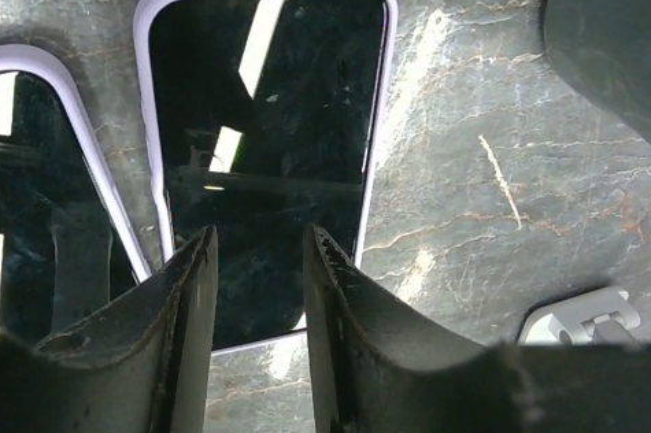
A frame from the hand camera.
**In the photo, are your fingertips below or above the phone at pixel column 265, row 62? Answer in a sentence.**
In the photo, the fingertips are below the phone at pixel column 265, row 62.

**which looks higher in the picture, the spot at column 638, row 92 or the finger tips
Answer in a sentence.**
The spot at column 638, row 92 is higher in the picture.

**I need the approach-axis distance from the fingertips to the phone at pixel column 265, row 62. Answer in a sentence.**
The phone at pixel column 265, row 62 lies ahead of the gripper tips, along the gripper axis, by 0.039 m.

